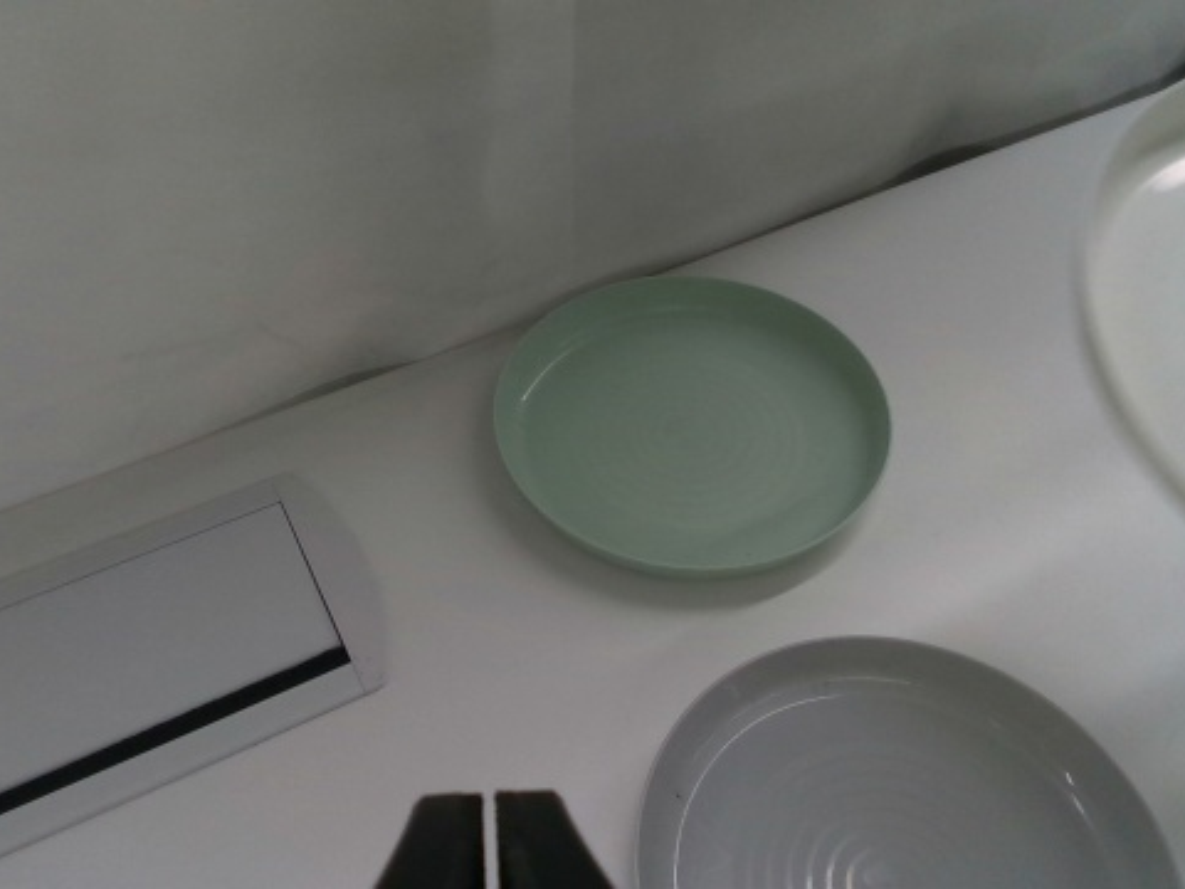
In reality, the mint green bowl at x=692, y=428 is 188 millimetres wide.
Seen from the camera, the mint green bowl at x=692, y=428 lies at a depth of 547 millimetres.
